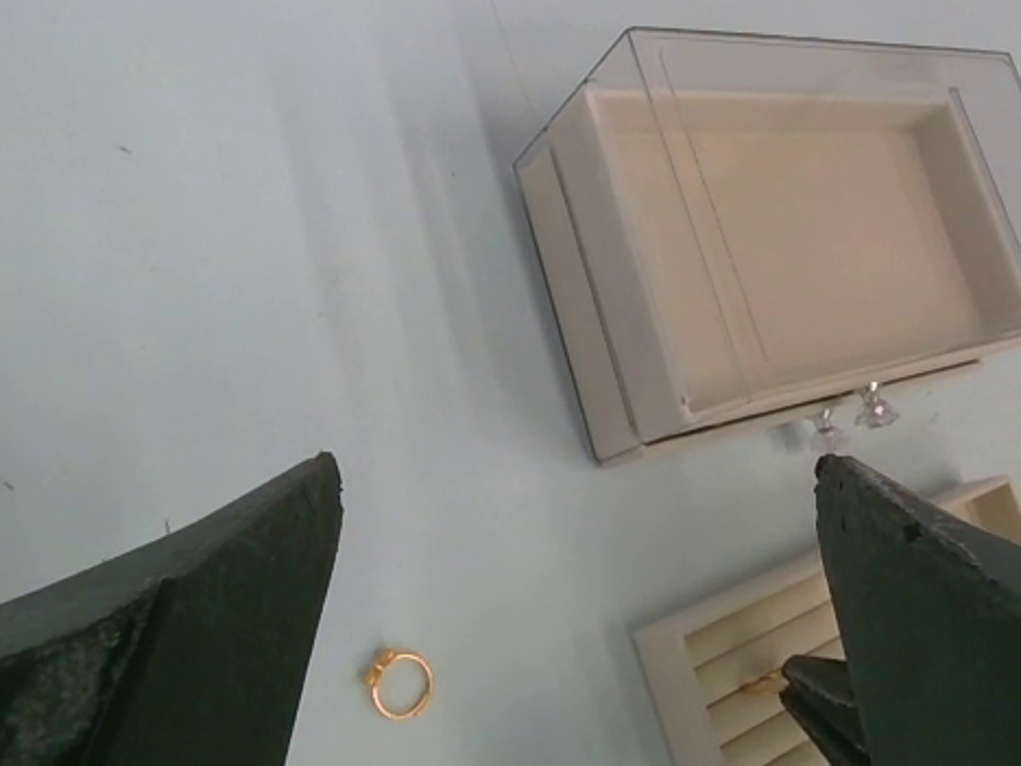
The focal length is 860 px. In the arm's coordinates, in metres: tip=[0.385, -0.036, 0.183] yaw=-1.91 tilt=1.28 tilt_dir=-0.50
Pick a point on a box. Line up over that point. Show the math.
Box: pixel (782, 225)
Going straight down, the gripper lands at: (349, 585)
Gap right in the picture ≈ 0.171 m
Gap up in the picture ≈ 0.162 m
Picture right, in the arm's axes = (cos(yaw), sin(yaw)) = (cos(-1.91), sin(-1.91)) = (-0.333, -0.943)
Picture up, in the arm's axes = (-sin(yaw), cos(yaw)) = (0.943, -0.333)
Move = gap right × picture right + gap up × picture up = 0.171 × (-0.333, -0.943) + 0.162 × (0.943, -0.333) = (0.096, -0.215) m
Target = tip + move = (0.385, -0.036) + (0.096, -0.215) = (0.481, -0.251) m
Distance to move = √(0.096² + (-0.215)²) = 0.235 m
Already lined up (within 0.02 m)? 0.235 ≥ 0.02, so no
